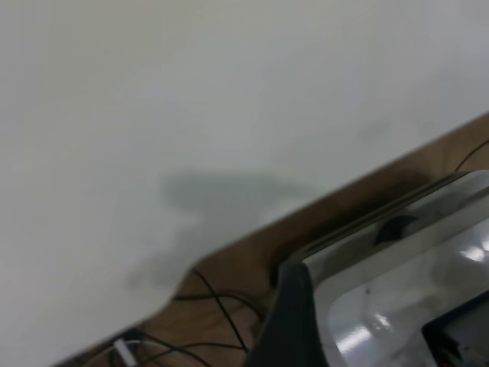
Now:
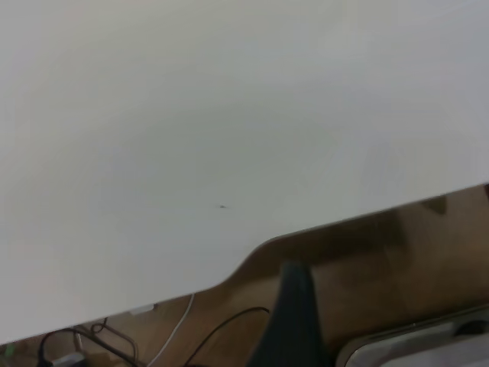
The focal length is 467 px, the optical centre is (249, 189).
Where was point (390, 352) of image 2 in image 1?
[326, 263]
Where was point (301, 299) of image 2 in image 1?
on the gripper
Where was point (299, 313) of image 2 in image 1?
on the gripper
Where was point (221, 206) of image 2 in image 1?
[144, 257]
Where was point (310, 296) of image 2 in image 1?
on the gripper
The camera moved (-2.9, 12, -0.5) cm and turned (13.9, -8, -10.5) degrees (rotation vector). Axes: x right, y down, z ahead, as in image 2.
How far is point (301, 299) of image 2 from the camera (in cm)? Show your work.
Same point in image 1: it moves with the camera, so can't triangulate
Depth by eye ≈ 10.3 cm
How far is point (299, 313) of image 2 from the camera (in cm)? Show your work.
Same point in image 1: it moves with the camera, so can't triangulate
Depth by eye ≈ 9.8 cm
